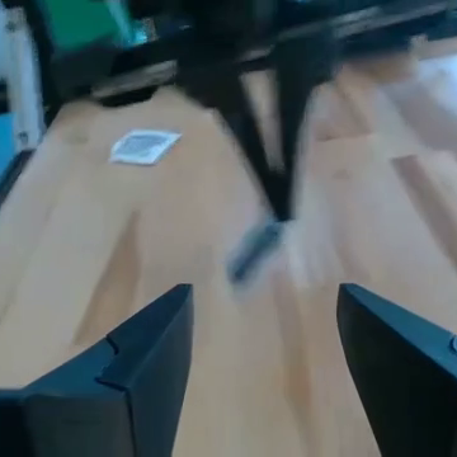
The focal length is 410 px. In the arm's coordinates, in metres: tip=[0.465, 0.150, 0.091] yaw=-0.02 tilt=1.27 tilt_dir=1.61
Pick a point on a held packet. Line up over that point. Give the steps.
Held packet: at (254, 254)
Going straight down, the gripper lands at: (306, 454)
Offset right in the image ≈ -0.015 m
Offset up in the image ≈ 0.117 m
Image right, in the arm's axes = (cos(yaw), sin(yaw)) = (cos(-0.02), sin(-0.02)) = (1.000, -0.020)
Image up, in the arm's axes = (-sin(yaw), cos(yaw)) = (0.020, 1.000)
Move = offset right × image right + offset up × image up = -0.015 × (1.000, -0.020) + 0.117 × (0.020, 1.000) = (-0.013, 0.117) m
Goal = tip + move = (0.465, 0.150) + (-0.013, 0.117) = (0.452, 0.267) m
Length of the move = √((-0.013)² + 0.117²) = 0.118 m
Lined up before moving (within 0.02 m)? 0.118 ≥ 0.02, so no
